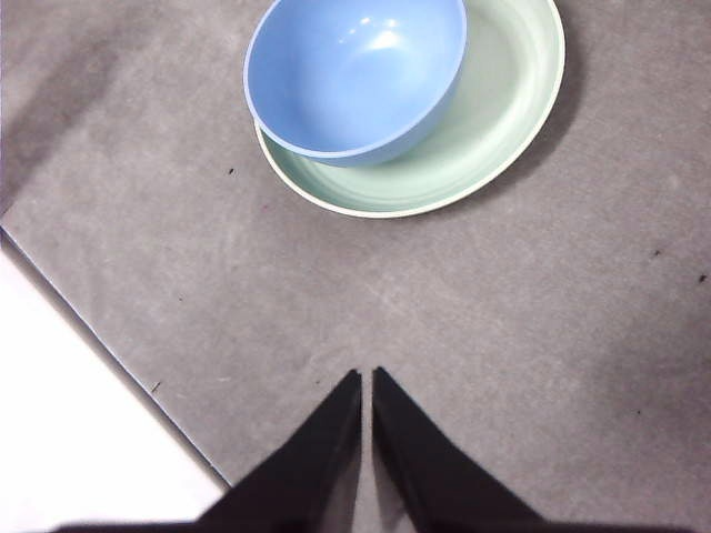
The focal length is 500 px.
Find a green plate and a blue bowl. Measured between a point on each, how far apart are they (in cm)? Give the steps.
Green plate: at (512, 71), depth ≈ 32.2 cm
Blue bowl: at (351, 78), depth ≈ 35.0 cm
Offset in the image plane ≈ 10.4 cm
Depth offset = 35.0 − 32.2 = 2.8 cm
Straight-line distance = √(offset in the image plane² + depth offset²) = √(10.4² + 2.8²) = 10.8 cm
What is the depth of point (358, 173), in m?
0.34
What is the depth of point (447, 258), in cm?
30.4
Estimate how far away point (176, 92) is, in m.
0.41
